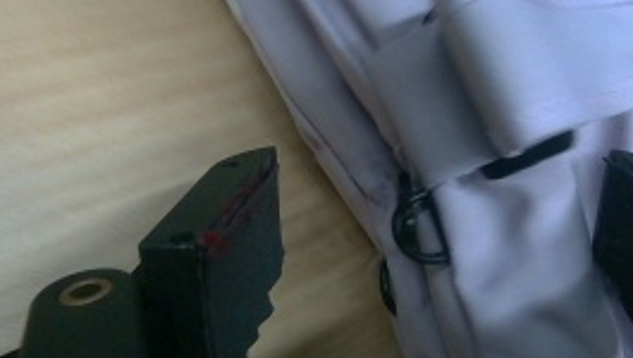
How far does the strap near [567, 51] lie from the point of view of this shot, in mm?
I'd estimate 82mm.
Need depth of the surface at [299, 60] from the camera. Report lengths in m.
I'd say 0.112m.
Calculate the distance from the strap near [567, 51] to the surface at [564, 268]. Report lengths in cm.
Somewhere around 3.8cm.
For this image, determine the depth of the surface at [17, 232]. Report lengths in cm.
About 11.3cm.
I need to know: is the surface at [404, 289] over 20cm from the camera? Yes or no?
No
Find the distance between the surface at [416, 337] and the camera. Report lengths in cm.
Around 9.4cm.
